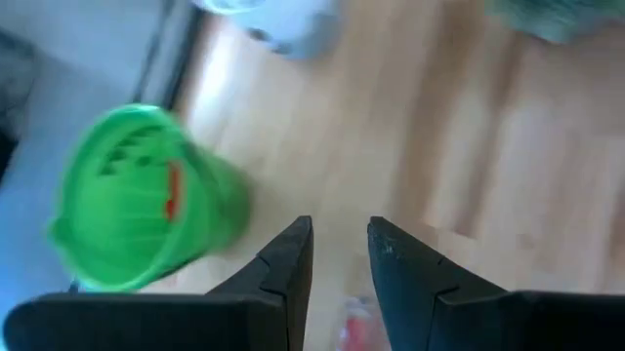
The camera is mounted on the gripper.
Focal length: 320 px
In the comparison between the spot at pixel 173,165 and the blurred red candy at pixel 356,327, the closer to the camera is the blurred red candy at pixel 356,327.
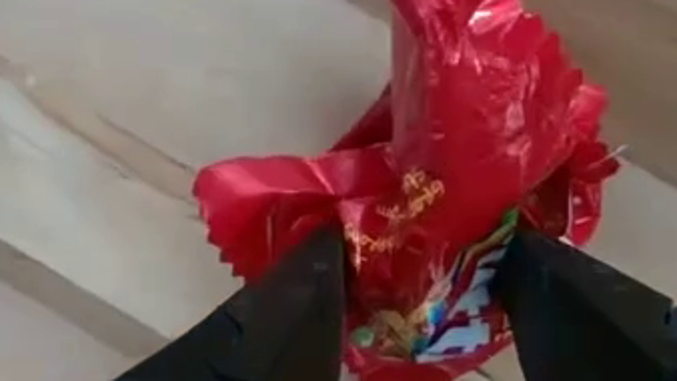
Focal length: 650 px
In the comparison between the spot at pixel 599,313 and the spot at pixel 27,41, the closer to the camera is the spot at pixel 599,313.
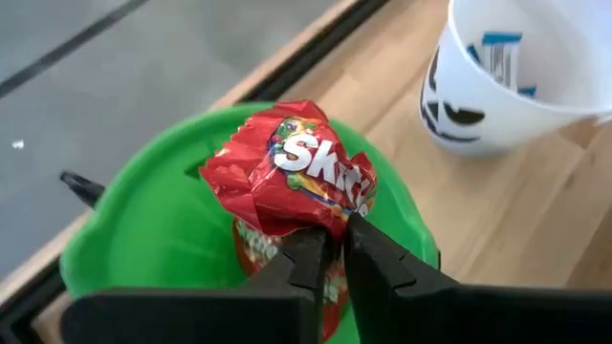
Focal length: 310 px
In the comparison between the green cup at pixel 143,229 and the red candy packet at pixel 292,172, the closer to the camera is the red candy packet.
